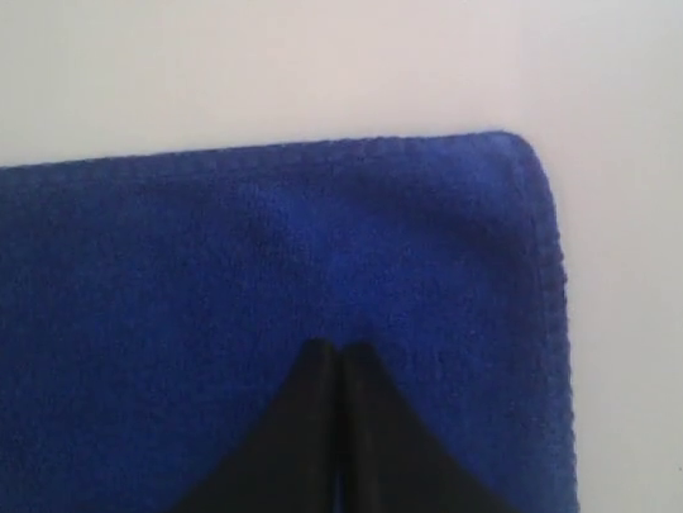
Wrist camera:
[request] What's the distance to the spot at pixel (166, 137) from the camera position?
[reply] 13.9 centimetres
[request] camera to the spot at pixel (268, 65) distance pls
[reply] 14.1 centimetres
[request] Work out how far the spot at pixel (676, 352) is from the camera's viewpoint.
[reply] 14.3 centimetres
